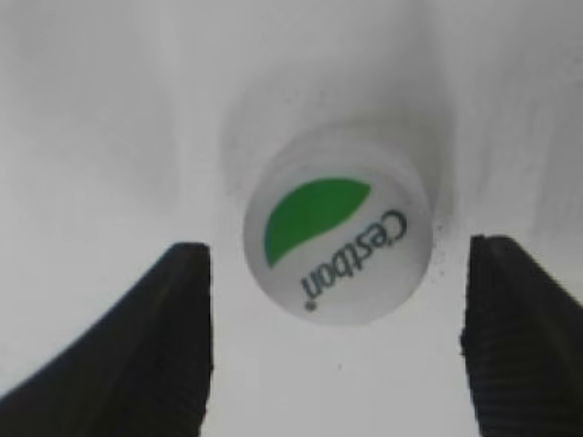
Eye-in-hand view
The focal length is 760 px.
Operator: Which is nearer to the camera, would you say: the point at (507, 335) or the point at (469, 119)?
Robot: The closer one is the point at (507, 335).
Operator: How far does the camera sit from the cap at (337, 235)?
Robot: That's 11.6 centimeters.
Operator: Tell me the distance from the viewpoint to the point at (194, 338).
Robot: It's 11.0 centimeters away.
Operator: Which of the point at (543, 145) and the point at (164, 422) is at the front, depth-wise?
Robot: The point at (164, 422) is nearer.
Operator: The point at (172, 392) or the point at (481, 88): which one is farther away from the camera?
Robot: The point at (481, 88) is farther.
